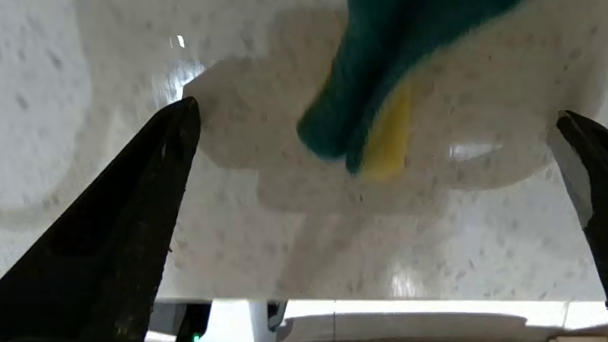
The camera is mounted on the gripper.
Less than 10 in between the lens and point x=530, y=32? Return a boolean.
true
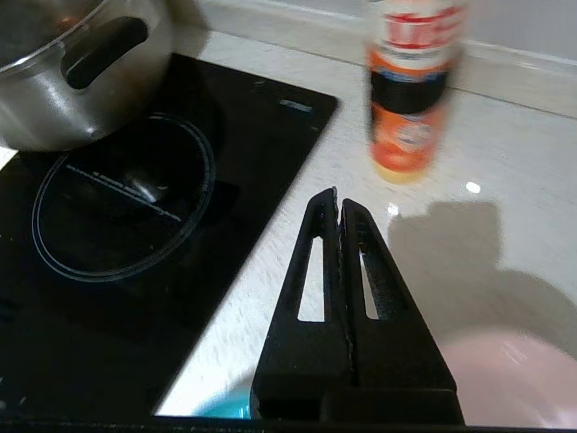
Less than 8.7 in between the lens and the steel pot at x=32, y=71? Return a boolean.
false
